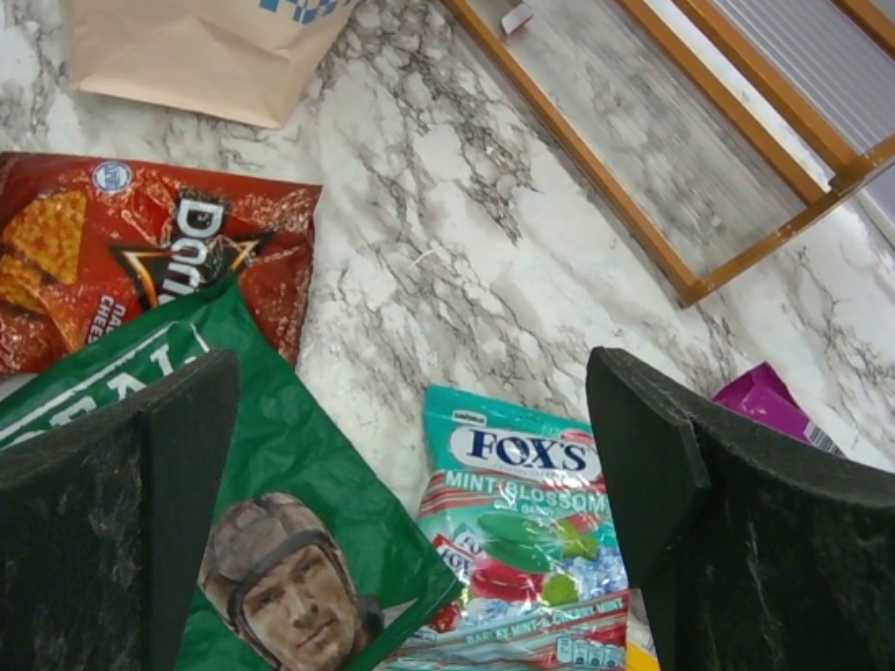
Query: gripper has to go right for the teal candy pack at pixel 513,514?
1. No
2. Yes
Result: 2
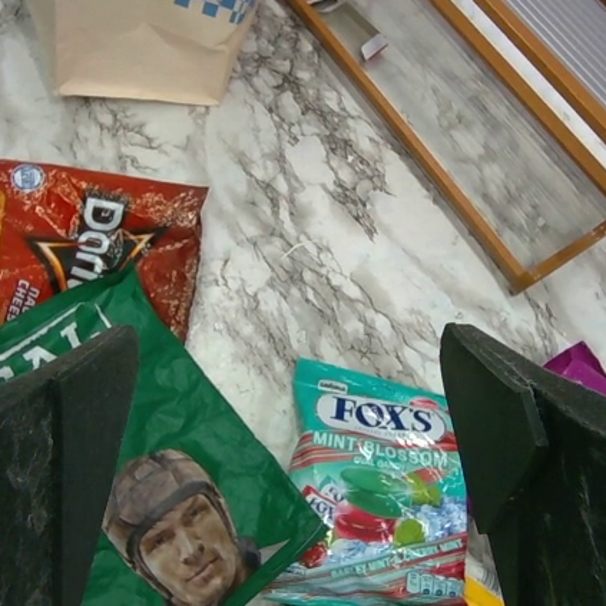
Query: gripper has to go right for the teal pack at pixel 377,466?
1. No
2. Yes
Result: 2
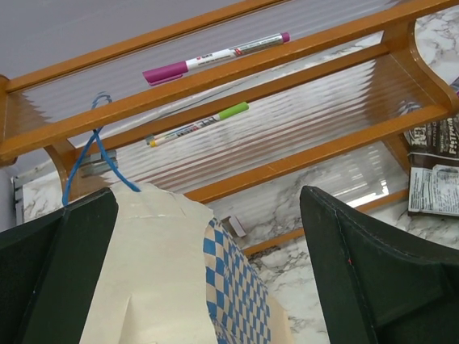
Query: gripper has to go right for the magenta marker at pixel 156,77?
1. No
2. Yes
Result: 1
